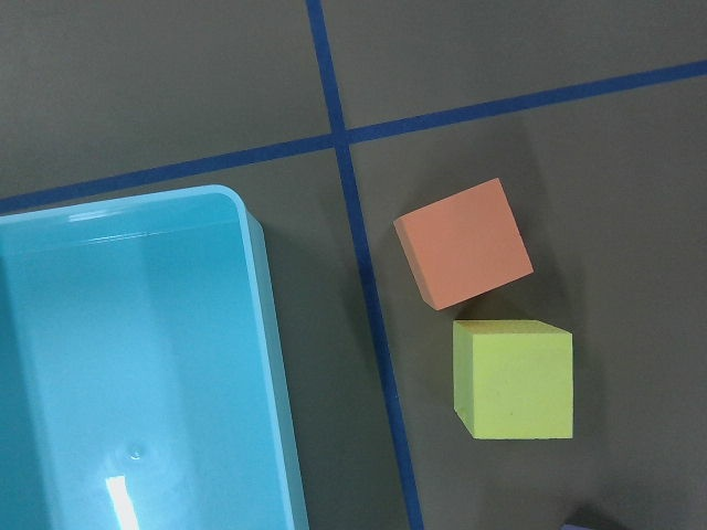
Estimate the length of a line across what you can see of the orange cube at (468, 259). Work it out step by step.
Actual span ≈ 6.1 cm
Edge pixels: (444, 197), (482, 293)
Apparent span = √((482 − 444)² + (293 − 197)²) = 103 px
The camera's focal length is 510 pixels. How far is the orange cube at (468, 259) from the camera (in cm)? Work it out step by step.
Distance = focal length × actual span ÷ apparent span = 510 × 6.1 ÷ 103 = 30.2 cm
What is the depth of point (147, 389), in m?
0.367
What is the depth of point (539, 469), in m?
0.373
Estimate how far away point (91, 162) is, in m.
0.361
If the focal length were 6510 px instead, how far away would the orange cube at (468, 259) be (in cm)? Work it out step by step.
Distance = focal length × actual span ÷ apparent span = 6510 × 6.1 ÷ 103 = 385.5 cm
